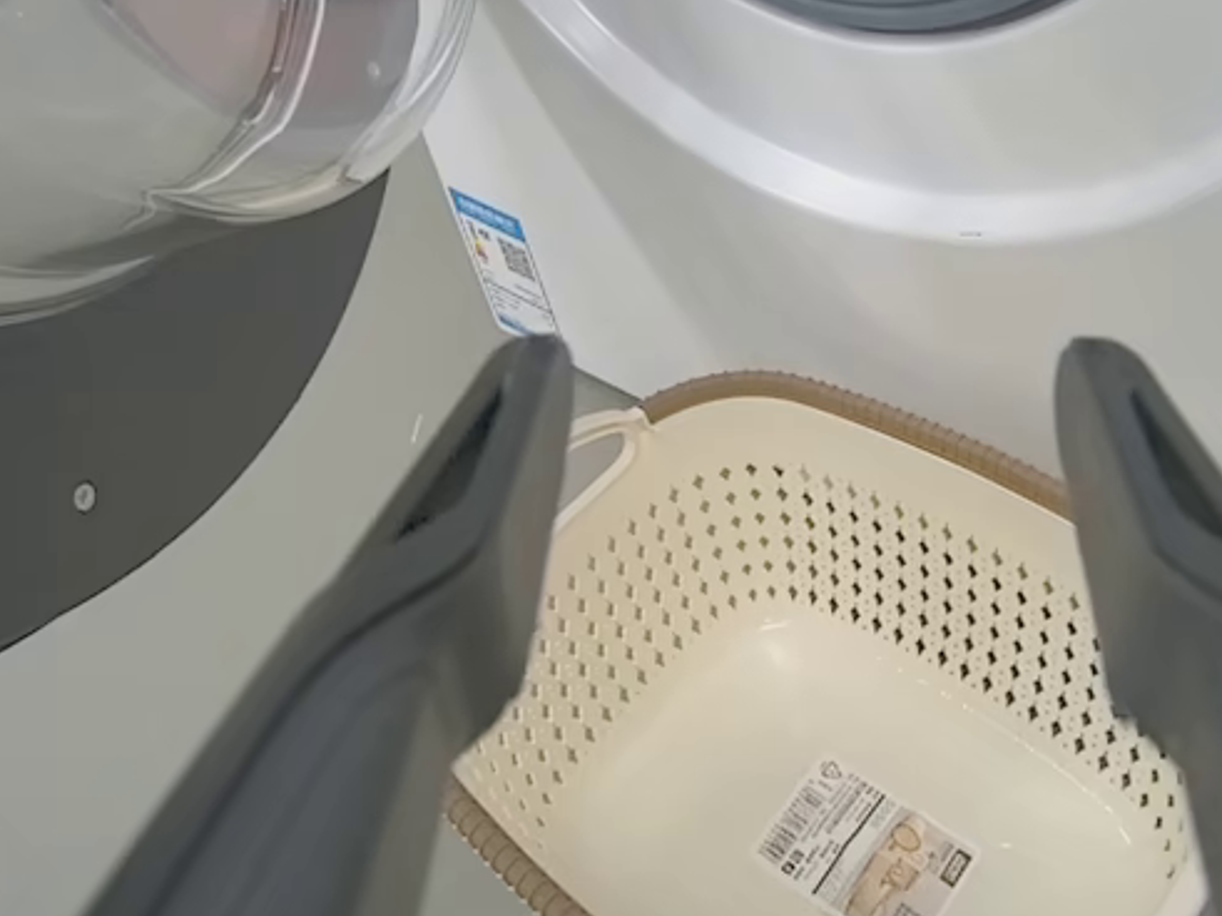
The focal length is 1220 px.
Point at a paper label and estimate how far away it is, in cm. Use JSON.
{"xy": [857, 852], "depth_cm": 54.0}
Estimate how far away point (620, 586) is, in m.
0.583
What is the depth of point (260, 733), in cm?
7.1
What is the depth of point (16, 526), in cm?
32.6
